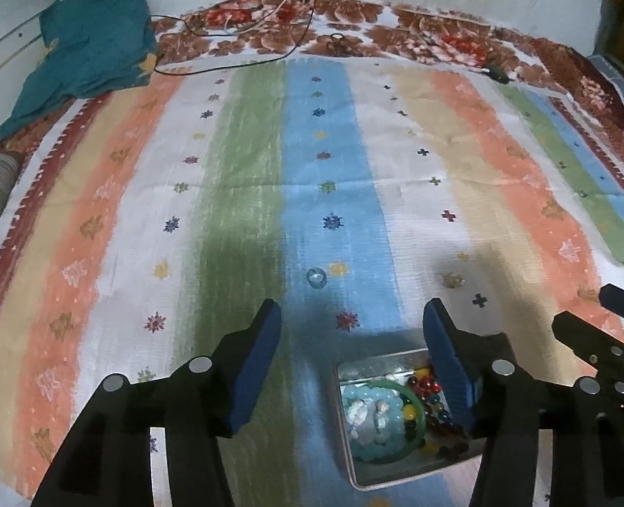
Prompt: What distance separates pixel x=509, y=151 from pixel x=351, y=346? Give it in mm. A rough figure will do. Just the number.
Response: 434

Prompt: Now find how far pixel x=166, y=60 is from pixel x=576, y=232. Give it in mm. A rough figure will do. Just the number.
Response: 929

Prompt: For my depth test, please say which of pixel x=269, y=135 and pixel x=351, y=346 is the farther object.
Response: pixel x=269, y=135

